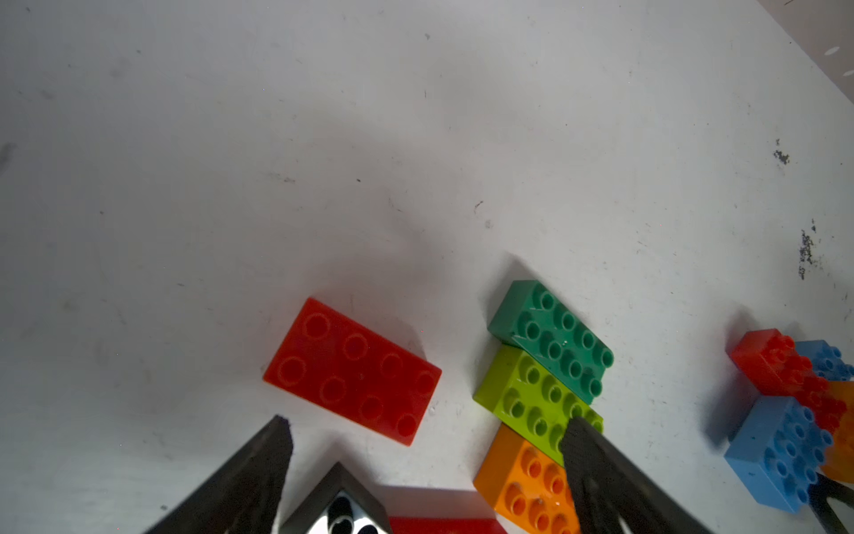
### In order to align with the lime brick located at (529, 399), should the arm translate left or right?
right

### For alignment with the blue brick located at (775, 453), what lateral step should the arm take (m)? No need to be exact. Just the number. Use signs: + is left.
-0.22

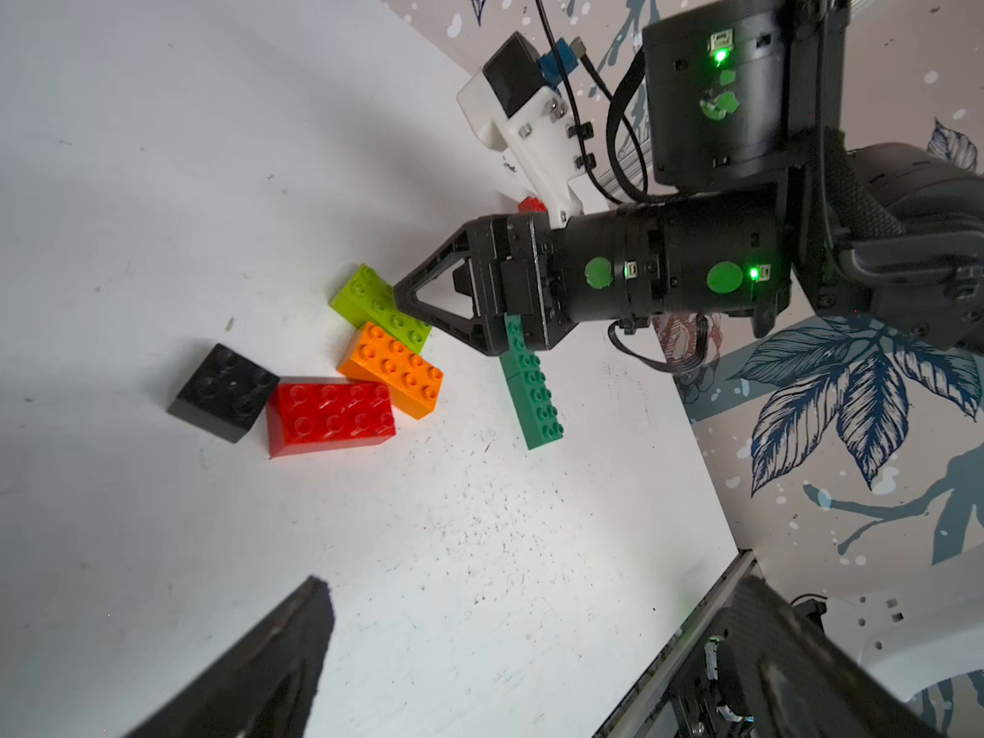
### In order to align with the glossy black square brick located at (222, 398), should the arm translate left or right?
left

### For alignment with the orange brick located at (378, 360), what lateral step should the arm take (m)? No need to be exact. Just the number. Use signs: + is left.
+0.10

